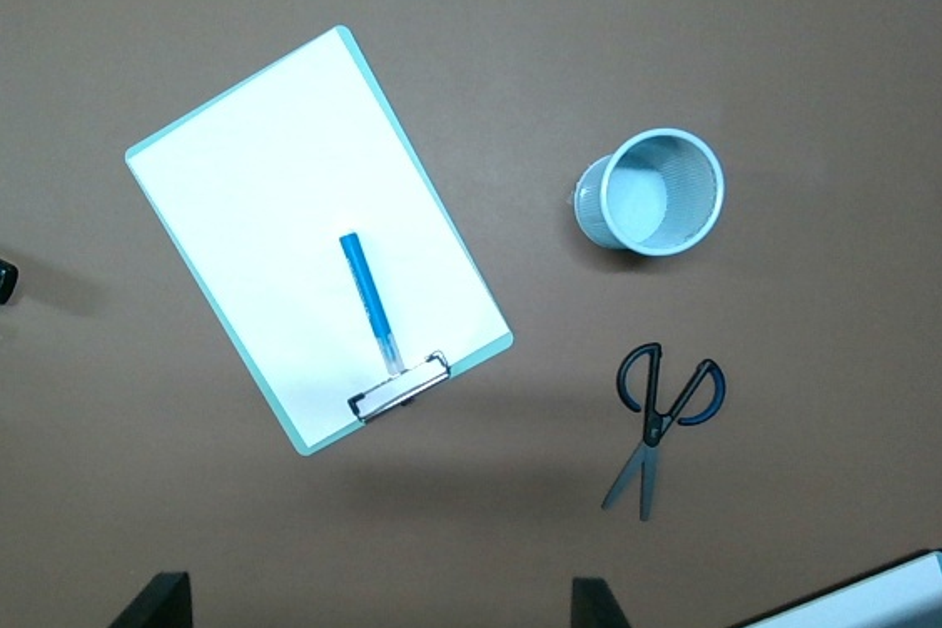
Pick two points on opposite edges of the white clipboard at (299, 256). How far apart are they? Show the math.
True size ~ 22.1 cm
Edges: (212, 306), (430, 182)
Size in the image = sqrt((430 - 212)**2 + (306 - 182)**2) = 251 px
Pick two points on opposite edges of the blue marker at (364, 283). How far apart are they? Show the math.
True size ~ 13.1 cm
Edges: (347, 234), (398, 375)
Size in the image = sqrt((398 - 347)**2 + (375 - 234)**2) = 150 px
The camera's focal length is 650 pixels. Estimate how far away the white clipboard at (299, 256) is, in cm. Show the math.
Distance from the camera = focal length * true size / size in the image = 650 * 22.1 / 251 = 57.2 cm
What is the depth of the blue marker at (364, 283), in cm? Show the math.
Distance from the camera = focal length * true size / size in the image = 650 * 13.1 / 150 = 56.8 cm
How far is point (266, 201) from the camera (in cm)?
56.1
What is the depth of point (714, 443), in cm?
58.9
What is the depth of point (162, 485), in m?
0.599
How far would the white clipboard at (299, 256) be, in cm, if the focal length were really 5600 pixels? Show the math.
Distance from the camera = focal length * true size / size in the image = 5600 * 22.1 / 251 = 493.1 cm
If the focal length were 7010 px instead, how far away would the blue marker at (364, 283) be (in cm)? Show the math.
Distance from the camera = focal length * true size / size in the image = 7010 * 13.1 / 150 = 612.2 cm
